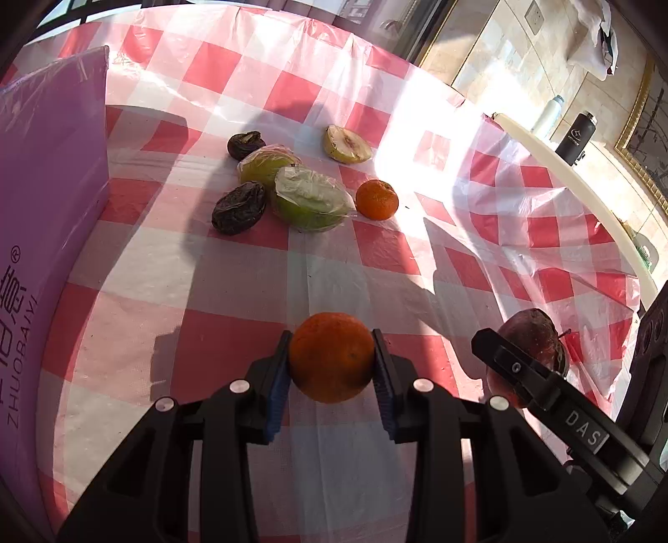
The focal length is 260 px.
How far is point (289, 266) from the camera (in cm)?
16.5
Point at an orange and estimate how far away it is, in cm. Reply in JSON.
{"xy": [330, 353], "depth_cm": 9.2}
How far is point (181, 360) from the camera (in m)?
0.10
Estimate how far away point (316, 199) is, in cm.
16.7
